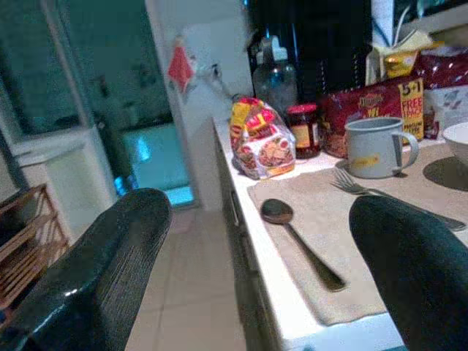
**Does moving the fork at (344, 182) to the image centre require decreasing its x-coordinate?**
yes

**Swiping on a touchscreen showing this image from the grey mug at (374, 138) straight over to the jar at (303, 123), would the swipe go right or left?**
left

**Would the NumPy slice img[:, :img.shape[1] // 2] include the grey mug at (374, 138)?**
no

